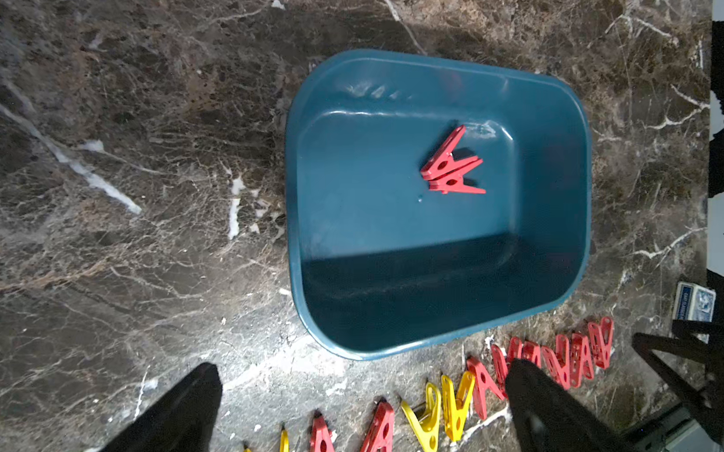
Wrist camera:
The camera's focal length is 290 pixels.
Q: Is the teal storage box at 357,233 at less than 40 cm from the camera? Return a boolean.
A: true
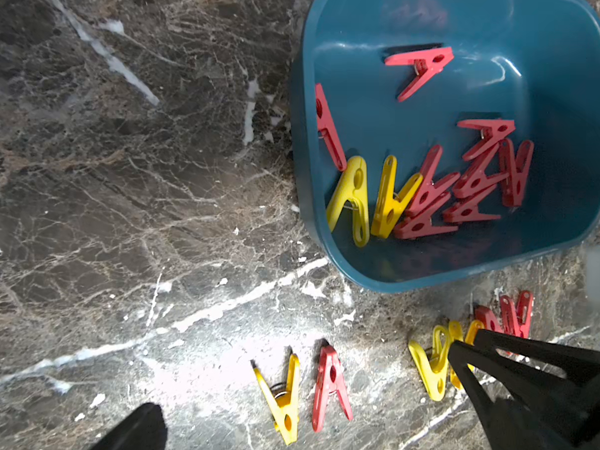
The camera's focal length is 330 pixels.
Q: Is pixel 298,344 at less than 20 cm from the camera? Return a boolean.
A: false
